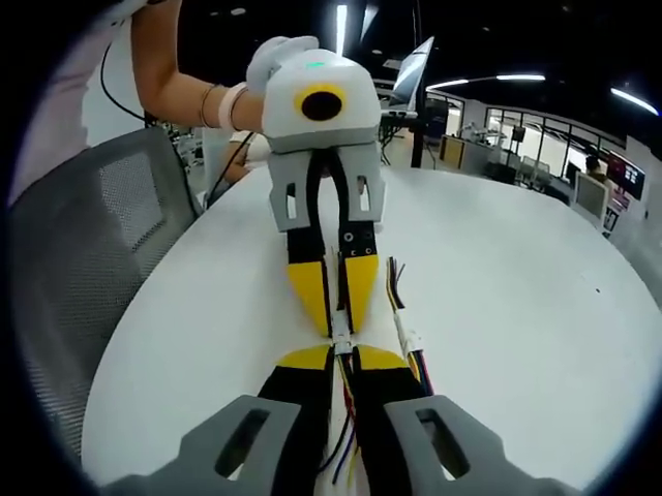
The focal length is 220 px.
What is the Euclidean distance between the surface at (440,93) and the surface at (495,124)? Tell me briefly.
Looks like 173.4 centimetres.
Which of the surface at (495,124) and the surface at (456,184) is the camera farther from? Tell me briefly.
The surface at (495,124), I'd say.
What is the distance between the camera and the surface at (199,351)? Tell me briefly.
11.5 centimetres or so.
Taking depth into account, what's the distance between the surface at (497,193) and the surface at (485,239)? Tell me briefly.
About 31.5 centimetres apart.
Could you check which is nearer to the camera, the surface at (440,93) or the surface at (485,239)? Tell me briefly.
Looks like the surface at (485,239).
Work out how far the surface at (449,113) is from the camera's viewpoint. Tell me briefly.
It's roughly 440.0 centimetres from the lens.
Please compute the straight-line distance between the surface at (449,113) and the surface at (199,351). Tell me briefly.
Approximately 650.1 centimetres.
What's the distance from my viewpoint to the surface at (497,193)? Tell me briefly.
Looks like 44.0 centimetres.
